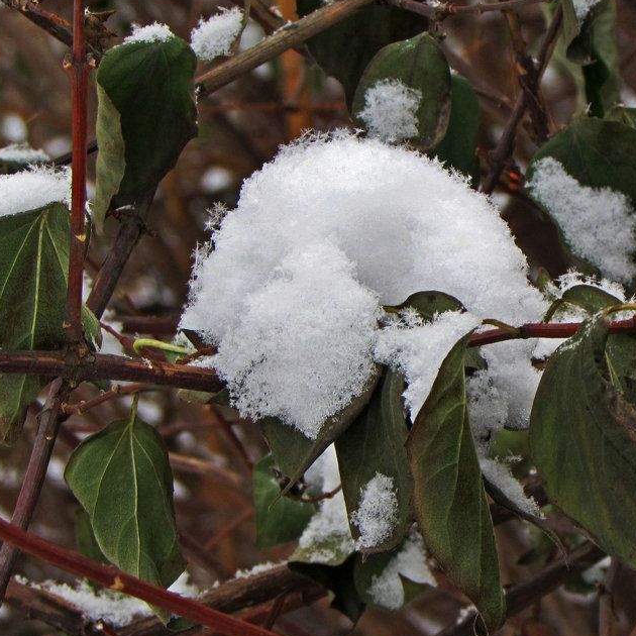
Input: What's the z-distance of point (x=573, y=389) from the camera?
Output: Depth: 308 mm.
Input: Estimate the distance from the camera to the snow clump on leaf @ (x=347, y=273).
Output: 338 mm, roughly.
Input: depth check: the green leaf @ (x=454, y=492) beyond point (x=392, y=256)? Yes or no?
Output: no
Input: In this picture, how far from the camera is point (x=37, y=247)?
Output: That's 349 mm.
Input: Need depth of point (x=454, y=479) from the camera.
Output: About 305 mm.
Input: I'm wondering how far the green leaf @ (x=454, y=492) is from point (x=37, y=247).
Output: It comes to 119 mm.
